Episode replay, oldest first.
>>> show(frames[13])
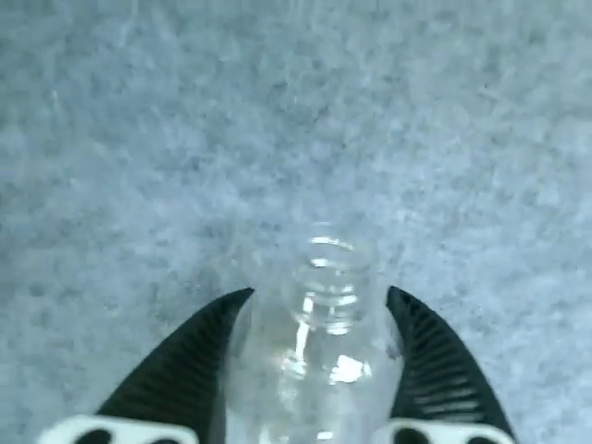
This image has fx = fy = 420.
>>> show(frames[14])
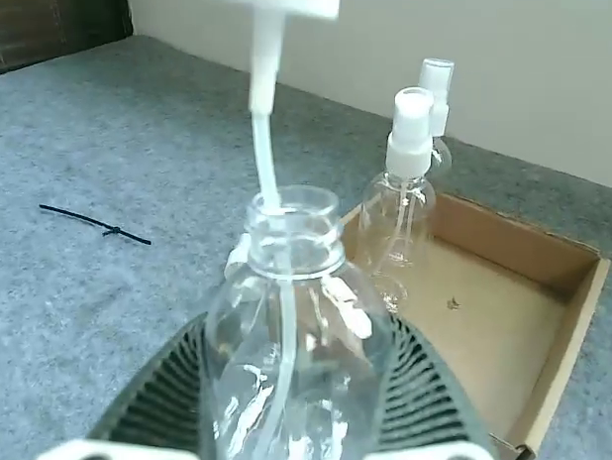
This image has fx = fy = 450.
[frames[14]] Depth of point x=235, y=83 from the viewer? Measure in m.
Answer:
0.58 metres
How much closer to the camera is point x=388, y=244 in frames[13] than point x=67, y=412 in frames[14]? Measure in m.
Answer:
0.10 metres
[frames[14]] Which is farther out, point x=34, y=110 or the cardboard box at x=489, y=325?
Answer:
point x=34, y=110
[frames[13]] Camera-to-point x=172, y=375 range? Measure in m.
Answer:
0.09 metres
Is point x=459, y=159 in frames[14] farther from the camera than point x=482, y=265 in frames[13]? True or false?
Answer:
true
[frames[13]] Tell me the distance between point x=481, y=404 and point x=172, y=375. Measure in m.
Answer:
0.06 metres
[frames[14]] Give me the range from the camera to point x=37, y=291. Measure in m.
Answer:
0.30 metres
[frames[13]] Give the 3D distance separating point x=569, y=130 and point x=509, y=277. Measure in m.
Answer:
0.05 metres
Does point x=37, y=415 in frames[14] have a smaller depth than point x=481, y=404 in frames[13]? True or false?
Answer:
false
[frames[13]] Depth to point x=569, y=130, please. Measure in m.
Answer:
0.12 metres
